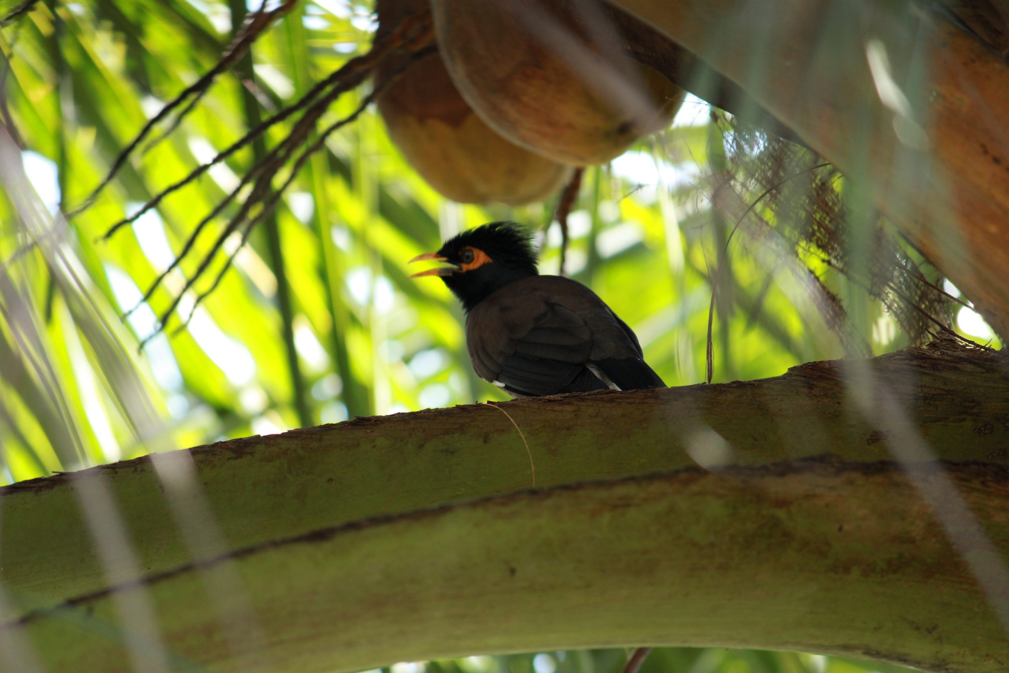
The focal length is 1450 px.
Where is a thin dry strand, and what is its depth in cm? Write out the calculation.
Pixel: (566, 210)
Edge pixels: (558, 273), (577, 166)
Size in the image = sqrt((577 - 558)^2 + (273 - 166)^2) = 109 px
Physical size: about 8.9 cm
Distance from the camera = focal length * physical size / size in the image = 1450 * 8.9 / 109 = 118.4 cm
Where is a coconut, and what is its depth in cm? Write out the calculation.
Pixel: (459, 140)
Edge pixels: (376, 76), (542, 199)
Size in the image = sqrt((542 - 376)^2 + (199 - 76)^2) = 207 px
Physical size: about 16.8 cm
Distance from the camera = focal length * physical size / size in the image = 1450 * 16.8 / 207 = 117.7 cm
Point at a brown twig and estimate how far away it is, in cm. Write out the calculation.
Pixel: (285, 150)
Edge pixels: (127, 314), (427, 14)
Size in the image = sqrt((427 - 127)^2 + (314 - 14)^2) = 424 px
Physical size: about 30.4 cm
Distance from the camera = focal length * physical size / size in the image = 1450 * 30.4 / 424 = 104.0 cm
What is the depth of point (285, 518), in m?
0.798
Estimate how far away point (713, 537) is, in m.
0.743
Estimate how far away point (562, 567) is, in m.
0.731
